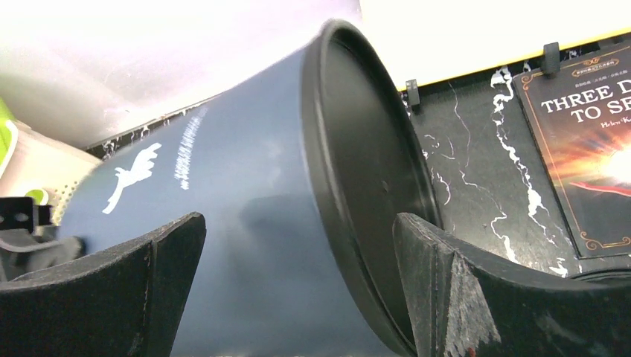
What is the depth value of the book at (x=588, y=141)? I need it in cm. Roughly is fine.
I'd estimate 32 centimetres.

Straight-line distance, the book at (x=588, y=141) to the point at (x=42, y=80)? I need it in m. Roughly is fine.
The distance is about 0.82 metres.

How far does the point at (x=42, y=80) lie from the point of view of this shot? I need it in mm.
The point at (x=42, y=80) sits about 577 millimetres away.

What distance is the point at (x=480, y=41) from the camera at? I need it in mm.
Around 368 millimetres.

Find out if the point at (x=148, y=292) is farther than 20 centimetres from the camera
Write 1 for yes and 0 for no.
0

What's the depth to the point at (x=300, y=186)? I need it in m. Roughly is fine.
The point at (x=300, y=186) sits about 0.14 metres away.

